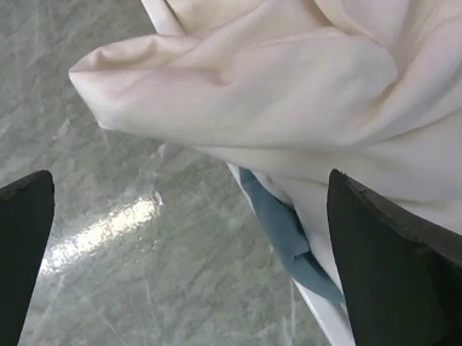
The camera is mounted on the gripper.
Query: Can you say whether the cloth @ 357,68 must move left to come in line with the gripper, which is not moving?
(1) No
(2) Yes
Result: (2) Yes
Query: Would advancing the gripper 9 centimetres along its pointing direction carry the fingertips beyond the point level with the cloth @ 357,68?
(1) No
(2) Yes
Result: (2) Yes
